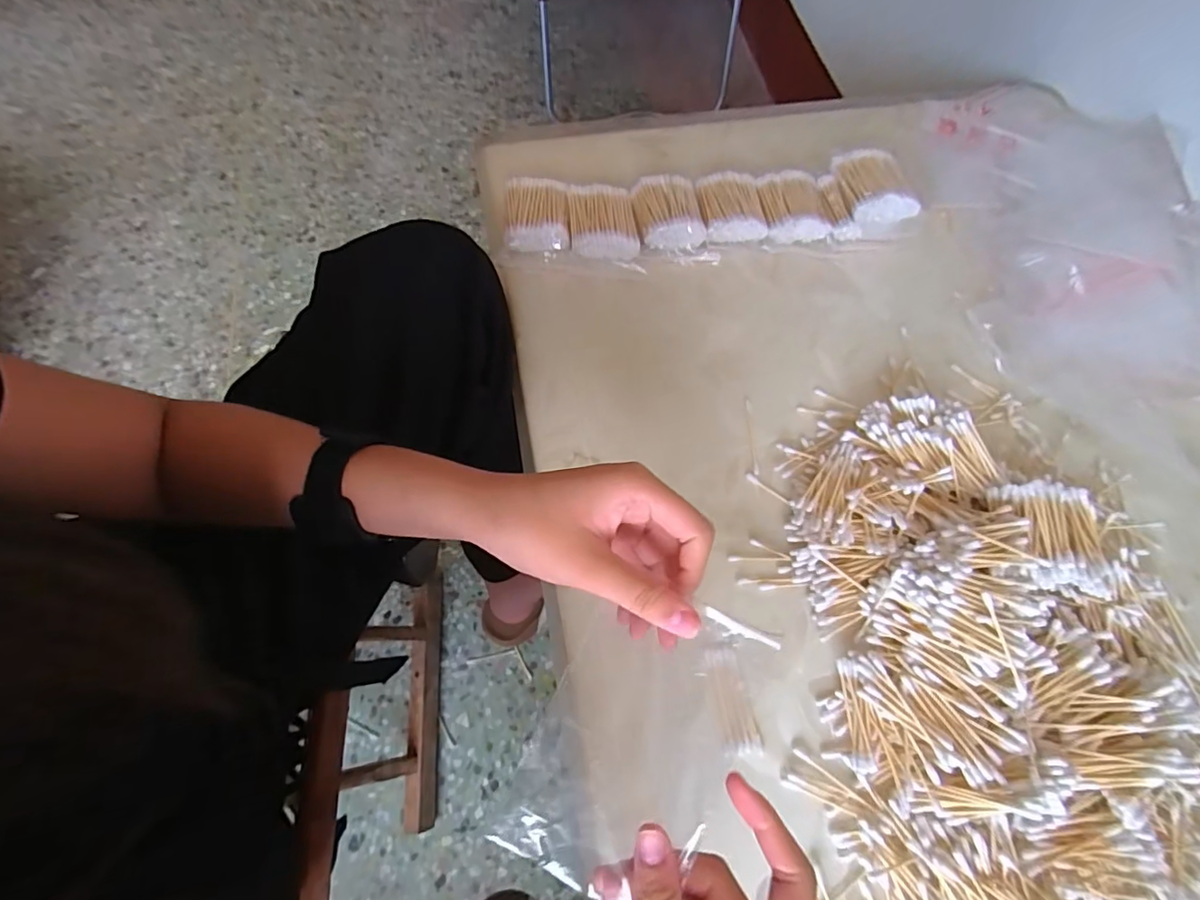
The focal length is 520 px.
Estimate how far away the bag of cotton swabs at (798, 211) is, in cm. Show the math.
Edge pixels: (786, 170), (804, 242)
Physical size ≈ 7.3 cm
Size in pixels = √((804 − 786)² + (242 − 170)²) = 74 px
Distance from the camera = focal length × physical size ÷ size in pixels = 520 × 7.3 ÷ 74 = 51.3 cm
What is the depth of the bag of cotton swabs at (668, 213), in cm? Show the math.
Edge pixels: (668, 175), (668, 251)
Physical size ≈ 7.4 cm
Size in pixels = 251 − 175 = 76 px
Distance from the camera = focal length × physical size ÷ size in pixels = 520 × 7.4 ÷ 76 = 50.6 cm
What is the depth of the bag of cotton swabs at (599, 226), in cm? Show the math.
Edge pixels: (602, 184), (602, 258)
Physical size ≈ 7.1 cm
Size in pixels = 258 − 184 = 74 px
Distance from the camera = focal length × physical size ÷ size in pixels = 520 × 7.1 ÷ 74 = 49.9 cm
